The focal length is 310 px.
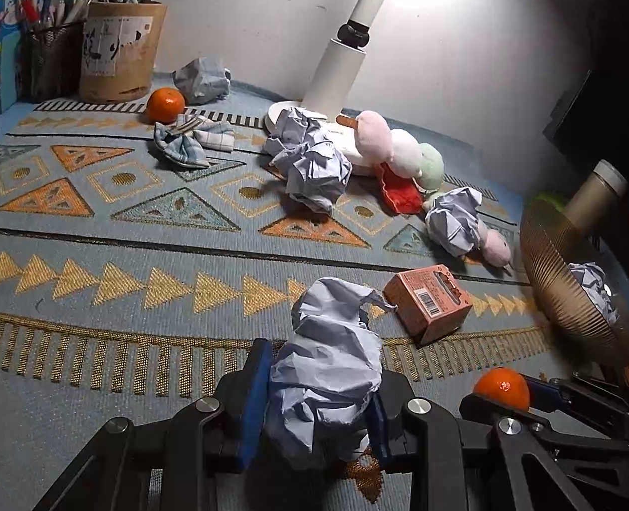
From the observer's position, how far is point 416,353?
0.18 m

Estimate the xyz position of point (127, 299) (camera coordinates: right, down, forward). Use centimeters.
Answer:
(-9.5, 2.2, 13.5)

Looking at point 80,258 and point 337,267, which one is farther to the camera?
point 337,267

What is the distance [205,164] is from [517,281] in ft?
1.14

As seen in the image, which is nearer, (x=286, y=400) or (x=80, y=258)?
(x=286, y=400)

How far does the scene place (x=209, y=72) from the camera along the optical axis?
0.29 m

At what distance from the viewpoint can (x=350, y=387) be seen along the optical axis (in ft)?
0.29

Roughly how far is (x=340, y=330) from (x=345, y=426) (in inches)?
1.31

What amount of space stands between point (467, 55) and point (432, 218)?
336 millimetres

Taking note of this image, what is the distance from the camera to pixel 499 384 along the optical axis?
0.14 meters

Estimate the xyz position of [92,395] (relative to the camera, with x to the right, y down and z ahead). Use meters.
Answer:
(-0.095, 0.059, 0.096)

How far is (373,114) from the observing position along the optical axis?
10.21 inches

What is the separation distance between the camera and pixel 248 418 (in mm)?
75

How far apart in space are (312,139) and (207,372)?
0.702 feet

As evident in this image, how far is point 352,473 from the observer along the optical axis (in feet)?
0.38

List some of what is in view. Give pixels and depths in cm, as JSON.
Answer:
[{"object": "patterned mat", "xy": [63, 233], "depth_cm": 14.1}, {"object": "held orange", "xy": [501, 387], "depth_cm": 13.7}, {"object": "plaid bow", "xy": [192, 139], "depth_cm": 23.4}, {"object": "crumpled paper ball", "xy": [327, 374], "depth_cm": 9.2}]

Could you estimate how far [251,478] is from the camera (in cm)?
10.1

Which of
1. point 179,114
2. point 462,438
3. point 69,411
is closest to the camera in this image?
point 462,438
